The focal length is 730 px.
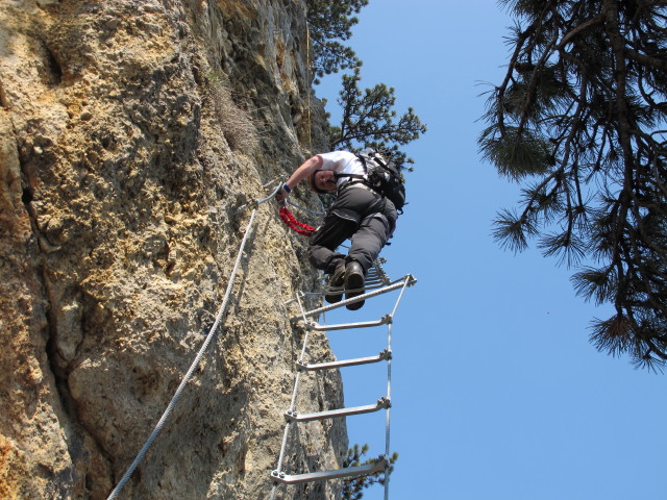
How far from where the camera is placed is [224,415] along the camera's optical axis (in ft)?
14.1

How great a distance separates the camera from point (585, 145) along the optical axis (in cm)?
715

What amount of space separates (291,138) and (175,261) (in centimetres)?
352

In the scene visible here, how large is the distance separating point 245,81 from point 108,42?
2.84 m

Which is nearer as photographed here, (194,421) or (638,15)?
(194,421)

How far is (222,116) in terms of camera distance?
5855 mm

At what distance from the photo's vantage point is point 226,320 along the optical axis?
14.9ft

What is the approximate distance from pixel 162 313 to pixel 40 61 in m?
1.61

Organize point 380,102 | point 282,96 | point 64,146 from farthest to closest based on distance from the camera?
point 380,102 → point 282,96 → point 64,146

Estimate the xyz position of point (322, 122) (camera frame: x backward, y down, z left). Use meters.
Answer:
(-9.62, -1.69, 0.15)

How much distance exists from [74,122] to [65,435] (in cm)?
166

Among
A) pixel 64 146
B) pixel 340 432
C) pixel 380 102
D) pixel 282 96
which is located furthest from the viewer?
pixel 380 102

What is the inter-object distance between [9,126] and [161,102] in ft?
3.22

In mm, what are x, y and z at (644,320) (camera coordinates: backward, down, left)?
(-6789, 658, -2911)

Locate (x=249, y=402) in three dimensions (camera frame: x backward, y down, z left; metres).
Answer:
(-4.61, 0.97, 0.53)

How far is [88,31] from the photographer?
14.1 feet

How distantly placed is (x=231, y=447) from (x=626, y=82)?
17.0 feet

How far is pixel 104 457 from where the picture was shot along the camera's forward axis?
3.61 metres

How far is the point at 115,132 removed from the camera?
13.3 feet

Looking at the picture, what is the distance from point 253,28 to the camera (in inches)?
289

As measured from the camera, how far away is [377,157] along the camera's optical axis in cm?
611

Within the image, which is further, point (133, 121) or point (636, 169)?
point (636, 169)

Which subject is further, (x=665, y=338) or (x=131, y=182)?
(x=665, y=338)
